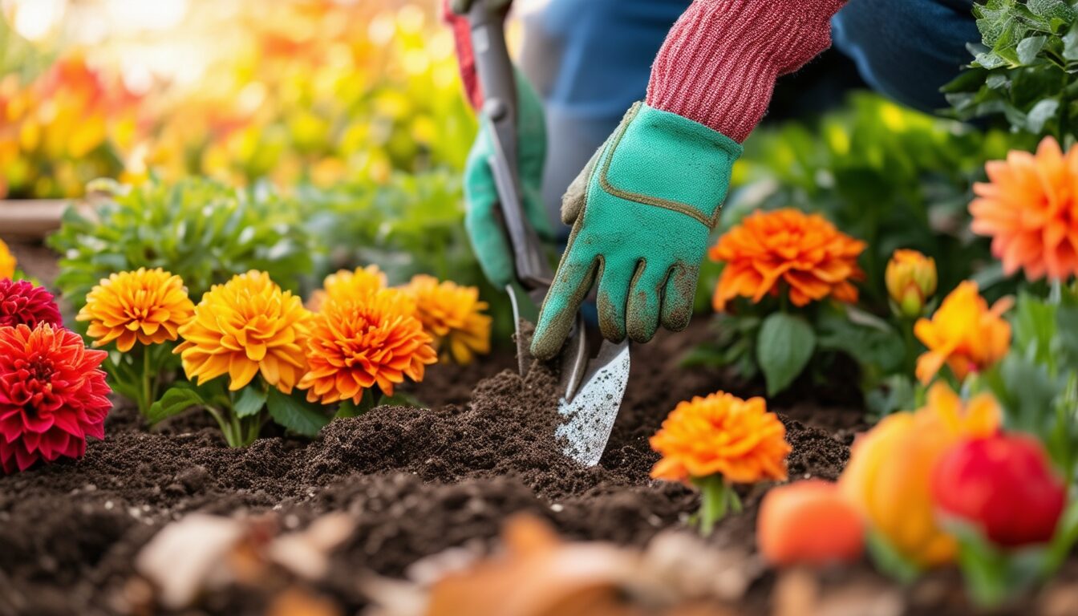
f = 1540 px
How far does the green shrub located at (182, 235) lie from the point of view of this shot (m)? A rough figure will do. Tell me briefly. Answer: 1.2 metres, roughly.
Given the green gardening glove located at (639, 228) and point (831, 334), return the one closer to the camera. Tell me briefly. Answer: The green gardening glove located at (639, 228) is closer to the camera.
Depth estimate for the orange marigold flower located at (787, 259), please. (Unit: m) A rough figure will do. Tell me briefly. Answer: Looks like 1.2 metres.
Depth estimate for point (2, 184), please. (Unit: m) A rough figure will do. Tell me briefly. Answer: 1.6 metres.
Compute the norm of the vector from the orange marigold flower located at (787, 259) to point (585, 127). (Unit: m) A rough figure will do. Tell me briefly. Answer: ~0.4 metres
